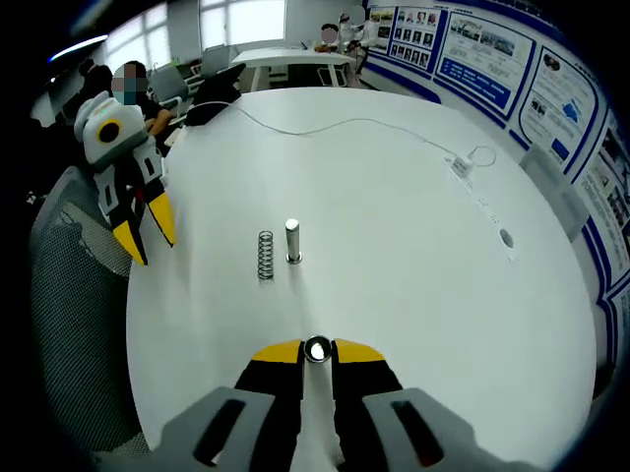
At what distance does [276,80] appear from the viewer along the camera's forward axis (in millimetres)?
2887

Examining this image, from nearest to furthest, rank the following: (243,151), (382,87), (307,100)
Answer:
(243,151) < (307,100) < (382,87)

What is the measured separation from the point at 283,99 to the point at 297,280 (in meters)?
0.53

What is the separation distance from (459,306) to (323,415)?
0.19 metres

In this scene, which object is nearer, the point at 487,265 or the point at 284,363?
the point at 284,363

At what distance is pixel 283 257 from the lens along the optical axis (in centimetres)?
21.8

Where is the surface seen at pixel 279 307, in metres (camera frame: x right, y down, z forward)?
(-0.038, 0.061, 0.188)

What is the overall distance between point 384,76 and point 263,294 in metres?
3.87

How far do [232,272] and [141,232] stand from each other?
17.3 centimetres

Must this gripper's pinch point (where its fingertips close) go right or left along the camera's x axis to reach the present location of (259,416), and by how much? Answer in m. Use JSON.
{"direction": "left", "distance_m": 0.021}

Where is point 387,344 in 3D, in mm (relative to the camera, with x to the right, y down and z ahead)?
(65, 97, 174)

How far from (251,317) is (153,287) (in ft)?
0.43

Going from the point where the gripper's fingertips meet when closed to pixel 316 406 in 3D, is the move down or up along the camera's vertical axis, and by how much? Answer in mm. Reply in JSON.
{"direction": "down", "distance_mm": 80}

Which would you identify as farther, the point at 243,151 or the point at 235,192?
the point at 243,151

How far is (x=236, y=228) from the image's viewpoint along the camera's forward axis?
9.16 inches

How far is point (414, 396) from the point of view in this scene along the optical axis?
4.8cm

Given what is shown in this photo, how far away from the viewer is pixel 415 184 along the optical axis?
1.000 ft

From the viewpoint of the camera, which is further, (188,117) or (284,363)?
(188,117)

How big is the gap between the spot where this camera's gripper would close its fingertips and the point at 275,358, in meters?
0.05

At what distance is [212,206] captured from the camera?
24.9 centimetres

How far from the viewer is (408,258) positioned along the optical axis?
0.748ft

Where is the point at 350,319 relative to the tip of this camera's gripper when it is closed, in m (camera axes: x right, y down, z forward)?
(0.026, 0.010, 0.061)

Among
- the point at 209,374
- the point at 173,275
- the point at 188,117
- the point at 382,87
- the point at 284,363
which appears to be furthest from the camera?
the point at 382,87

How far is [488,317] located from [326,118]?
484mm

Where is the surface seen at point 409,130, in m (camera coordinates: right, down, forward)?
(0.228, -0.283, 0.429)

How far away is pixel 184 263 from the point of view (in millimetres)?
202

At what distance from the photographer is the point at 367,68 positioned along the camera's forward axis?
281.4 centimetres
